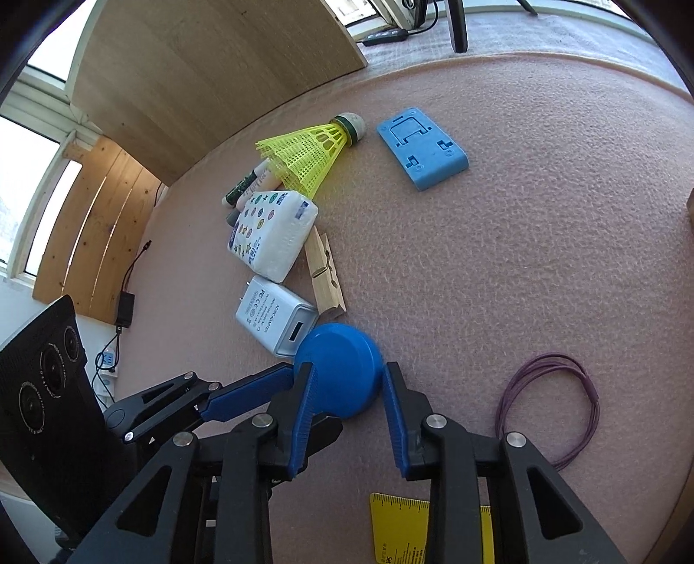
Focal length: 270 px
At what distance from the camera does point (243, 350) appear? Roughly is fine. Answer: 19 cm from the camera.
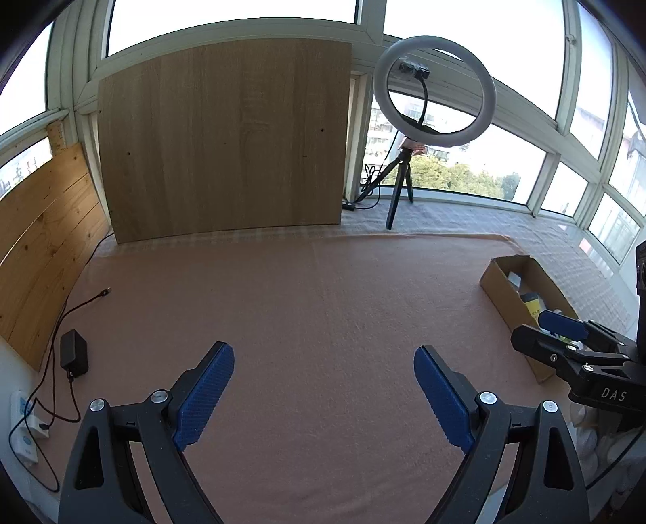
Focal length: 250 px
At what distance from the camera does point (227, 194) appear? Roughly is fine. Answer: 46 cm from the camera.
